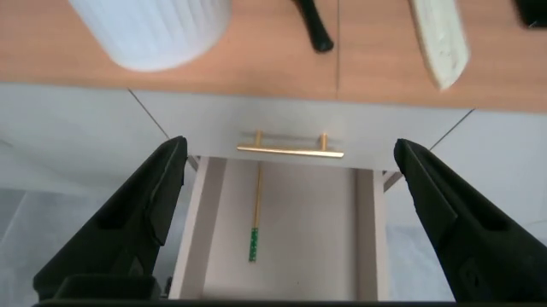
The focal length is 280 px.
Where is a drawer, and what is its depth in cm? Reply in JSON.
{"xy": [321, 263], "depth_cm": 58.6}
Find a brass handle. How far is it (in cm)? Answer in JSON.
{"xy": [255, 147], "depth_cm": 36.9}
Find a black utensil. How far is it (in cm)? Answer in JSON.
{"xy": [323, 45], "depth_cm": 29.7}
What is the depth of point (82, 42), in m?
0.334
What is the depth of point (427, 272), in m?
0.887
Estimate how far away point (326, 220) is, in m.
0.619
